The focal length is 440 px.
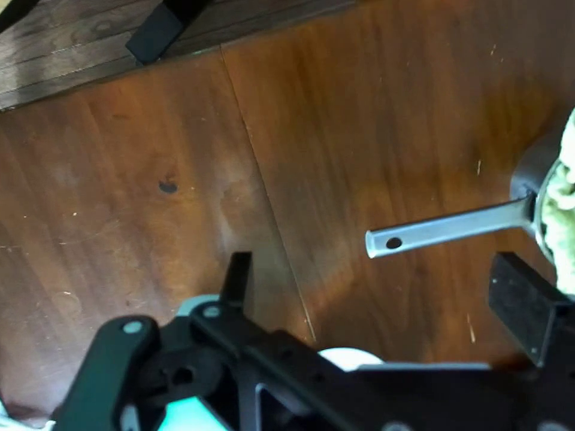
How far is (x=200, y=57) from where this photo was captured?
42.5 centimetres

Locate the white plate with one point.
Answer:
(348, 357)

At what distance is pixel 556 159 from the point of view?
0.384m

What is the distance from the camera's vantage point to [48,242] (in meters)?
0.481

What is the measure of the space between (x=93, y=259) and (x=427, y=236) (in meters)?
0.355

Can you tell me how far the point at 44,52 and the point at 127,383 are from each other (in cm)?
129.6

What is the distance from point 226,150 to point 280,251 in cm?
12.4

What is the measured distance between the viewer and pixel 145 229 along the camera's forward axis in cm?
47.7

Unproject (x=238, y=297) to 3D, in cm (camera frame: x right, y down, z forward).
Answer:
(-1.4, 2.3, 12.5)

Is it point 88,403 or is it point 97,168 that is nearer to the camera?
point 88,403

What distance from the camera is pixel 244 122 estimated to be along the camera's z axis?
442mm

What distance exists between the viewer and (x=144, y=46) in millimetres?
1050

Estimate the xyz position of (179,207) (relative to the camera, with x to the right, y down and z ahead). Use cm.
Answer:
(-11.5, -0.9, 46.9)

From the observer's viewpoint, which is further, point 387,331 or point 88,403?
point 387,331

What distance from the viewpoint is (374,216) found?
1.546 feet

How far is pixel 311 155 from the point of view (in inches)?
17.77

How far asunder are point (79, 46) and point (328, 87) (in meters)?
0.962

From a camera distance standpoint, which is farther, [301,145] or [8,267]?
[8,267]

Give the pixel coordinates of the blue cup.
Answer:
(191,416)
